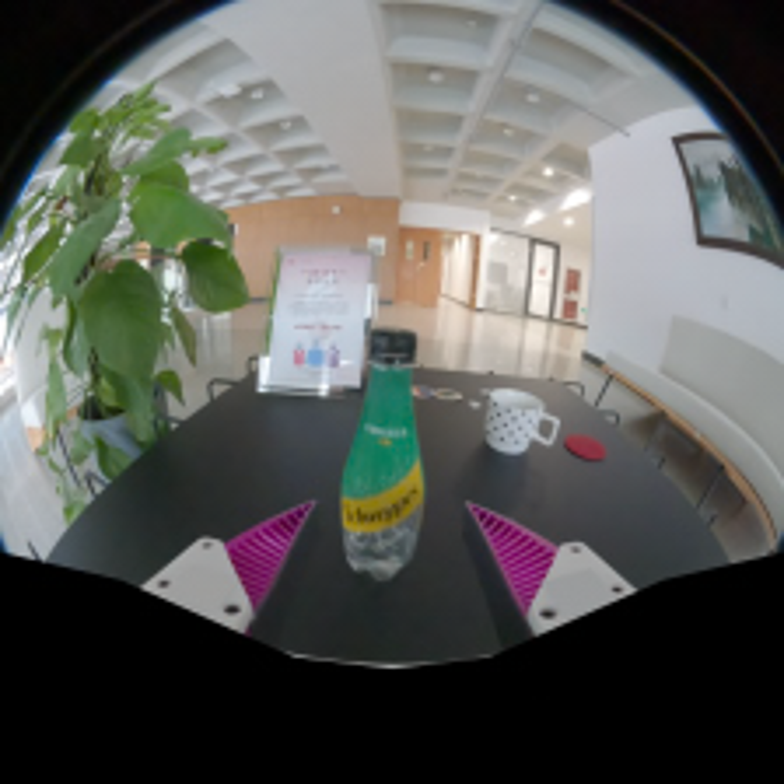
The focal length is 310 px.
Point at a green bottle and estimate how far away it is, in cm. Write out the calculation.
Pixel: (383, 491)
Opposite edges: (344, 472), (421, 472)
Span in the image = 421 - 344 = 77 px
Real span ~ 5.3 cm
Distance from the camera = focal length * real span / span in the image = 310 * 5.3 / 77 = 21.3 cm
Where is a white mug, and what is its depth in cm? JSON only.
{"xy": [512, 421], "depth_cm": 43.2}
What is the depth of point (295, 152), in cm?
410.8
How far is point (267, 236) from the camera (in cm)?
688.0
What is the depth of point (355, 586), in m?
0.224
